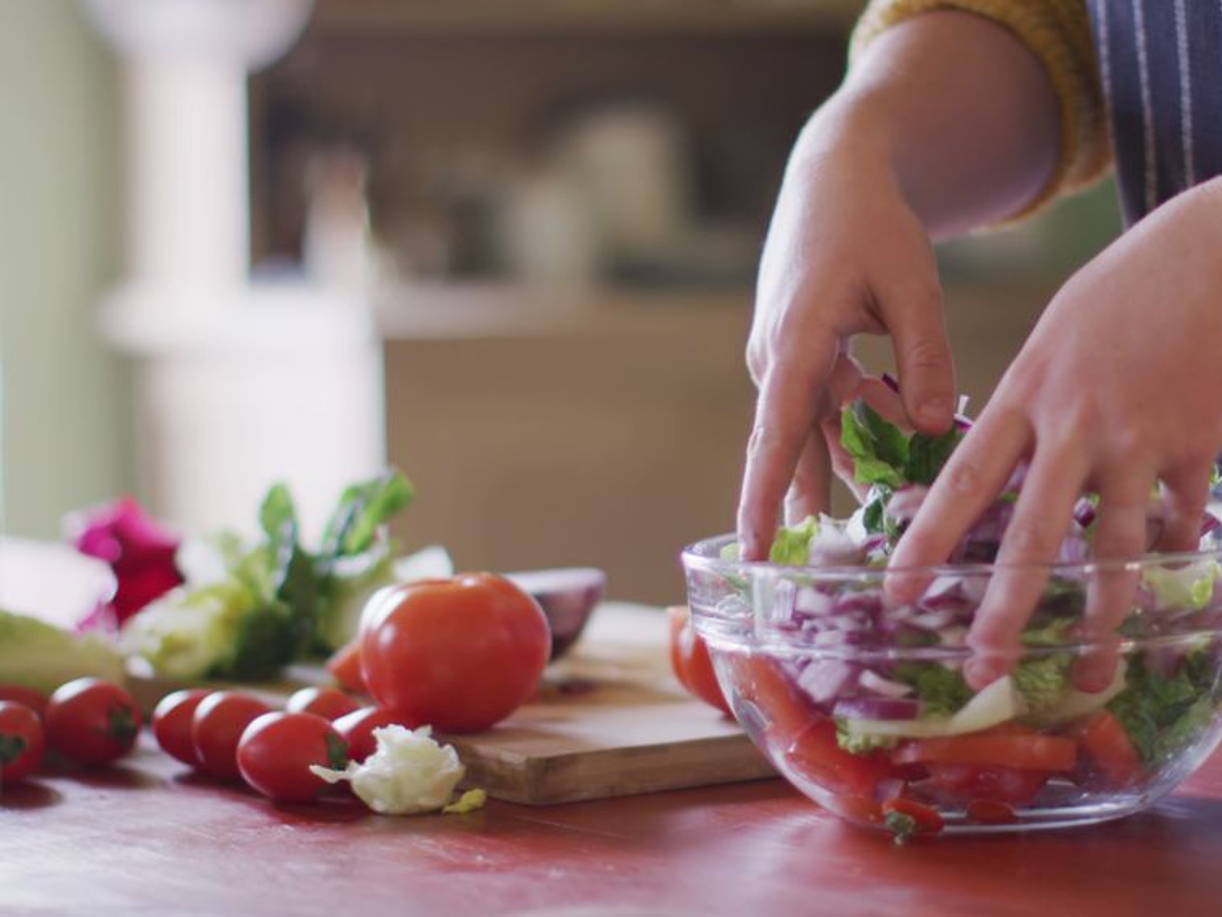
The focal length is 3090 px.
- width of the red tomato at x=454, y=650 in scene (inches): 3
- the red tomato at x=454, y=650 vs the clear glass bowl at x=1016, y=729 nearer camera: clear glass bowl
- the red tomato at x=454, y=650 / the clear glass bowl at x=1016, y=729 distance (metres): 0.31
